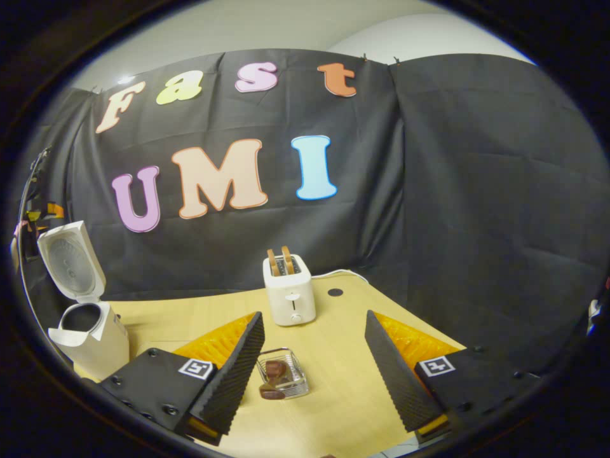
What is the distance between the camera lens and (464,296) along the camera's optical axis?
0.63 metres

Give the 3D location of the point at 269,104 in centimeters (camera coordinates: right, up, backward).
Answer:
(-16.7, 63.0, -73.8)

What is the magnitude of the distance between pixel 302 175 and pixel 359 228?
0.35m

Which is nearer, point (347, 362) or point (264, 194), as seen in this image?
point (347, 362)

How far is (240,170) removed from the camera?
2.474 ft

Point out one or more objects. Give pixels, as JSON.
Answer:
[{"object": "rice cooker", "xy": [84, 318]}]

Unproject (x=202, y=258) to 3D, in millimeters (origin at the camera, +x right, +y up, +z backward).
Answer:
(-430, -136, -768)

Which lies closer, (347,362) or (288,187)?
(347,362)

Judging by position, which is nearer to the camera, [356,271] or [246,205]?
[246,205]

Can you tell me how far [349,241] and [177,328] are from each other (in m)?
0.78

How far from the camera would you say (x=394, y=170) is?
2.825 feet

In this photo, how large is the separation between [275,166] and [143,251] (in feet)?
2.35

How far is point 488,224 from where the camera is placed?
53.4cm

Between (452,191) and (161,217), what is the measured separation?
3.969 ft

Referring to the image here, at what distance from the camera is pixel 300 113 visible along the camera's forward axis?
77.7 centimetres

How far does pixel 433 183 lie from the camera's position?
2.463 ft

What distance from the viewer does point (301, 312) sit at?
0.51 m

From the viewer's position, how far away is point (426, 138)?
74.5 centimetres
